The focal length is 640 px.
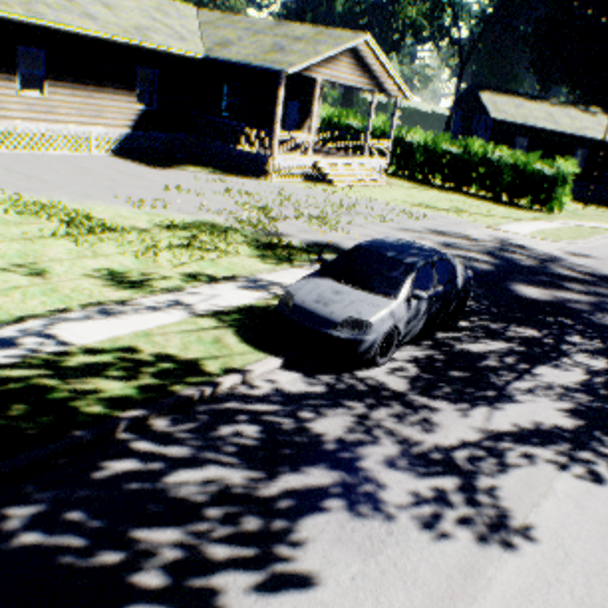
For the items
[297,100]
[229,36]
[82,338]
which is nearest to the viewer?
[82,338]

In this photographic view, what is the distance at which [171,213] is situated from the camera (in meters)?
19.3

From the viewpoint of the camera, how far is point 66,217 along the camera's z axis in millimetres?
16911

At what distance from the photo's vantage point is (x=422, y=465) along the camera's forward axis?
7.63m

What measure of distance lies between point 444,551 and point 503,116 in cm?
4531

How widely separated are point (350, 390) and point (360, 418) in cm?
87

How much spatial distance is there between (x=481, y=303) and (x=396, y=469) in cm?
847

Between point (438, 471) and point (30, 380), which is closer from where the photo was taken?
point (438, 471)

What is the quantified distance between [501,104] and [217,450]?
47.0 m

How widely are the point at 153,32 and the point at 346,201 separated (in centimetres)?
1028

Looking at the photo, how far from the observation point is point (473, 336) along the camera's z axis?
41.5 feet

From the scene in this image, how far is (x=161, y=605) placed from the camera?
516 centimetres

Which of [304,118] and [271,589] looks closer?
[271,589]

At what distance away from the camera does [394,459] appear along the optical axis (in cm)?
769

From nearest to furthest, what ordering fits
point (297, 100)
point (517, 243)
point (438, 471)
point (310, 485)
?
point (310, 485) < point (438, 471) < point (517, 243) < point (297, 100)

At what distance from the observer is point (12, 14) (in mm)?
22077

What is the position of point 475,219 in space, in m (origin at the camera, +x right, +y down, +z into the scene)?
(7.72, -3.68, 27.77)

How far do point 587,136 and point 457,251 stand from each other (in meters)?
32.6

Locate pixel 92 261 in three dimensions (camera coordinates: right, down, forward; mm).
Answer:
(-4203, -803, 13768)

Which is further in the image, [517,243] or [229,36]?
[229,36]

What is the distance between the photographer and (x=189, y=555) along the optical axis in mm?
5743

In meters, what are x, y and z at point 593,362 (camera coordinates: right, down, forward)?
(5.86, 1.19, 12.13)

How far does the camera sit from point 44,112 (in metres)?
25.1
